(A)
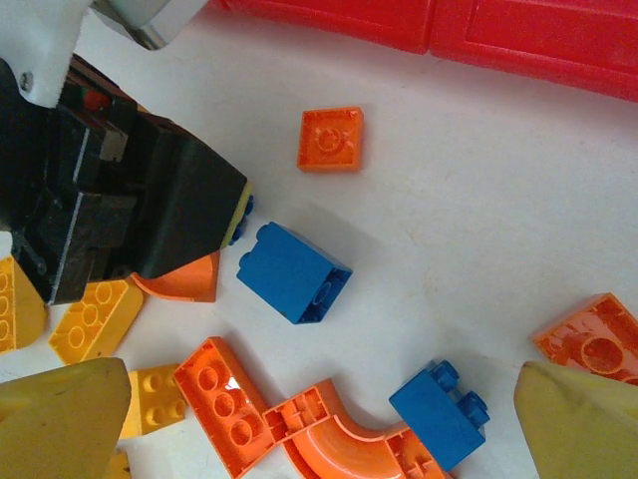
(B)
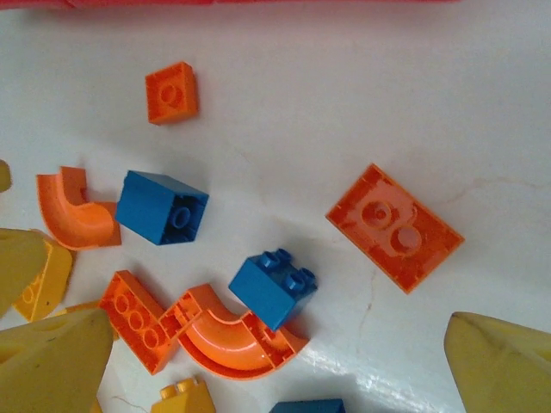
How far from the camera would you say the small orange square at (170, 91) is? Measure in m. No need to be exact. Maybe 0.22 m.
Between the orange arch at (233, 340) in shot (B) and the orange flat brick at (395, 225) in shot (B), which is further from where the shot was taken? The orange arch is the more distant one.
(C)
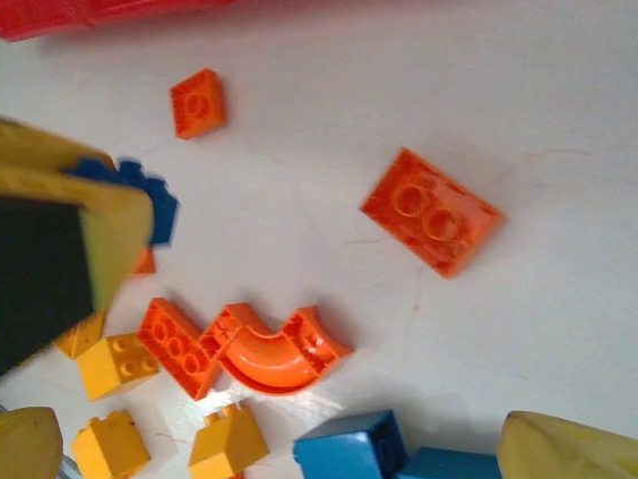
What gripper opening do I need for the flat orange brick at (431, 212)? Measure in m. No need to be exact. About 0.03 m, judging by the image.
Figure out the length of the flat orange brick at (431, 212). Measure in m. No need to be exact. Approximately 0.05 m.
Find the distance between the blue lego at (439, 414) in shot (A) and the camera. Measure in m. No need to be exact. The blue lego at (439, 414) in shot (A) sits about 0.14 m away.
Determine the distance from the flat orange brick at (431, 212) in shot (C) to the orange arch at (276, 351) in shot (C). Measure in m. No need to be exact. Close to 0.11 m.
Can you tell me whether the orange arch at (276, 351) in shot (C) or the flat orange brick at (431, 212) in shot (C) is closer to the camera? Closer: the flat orange brick
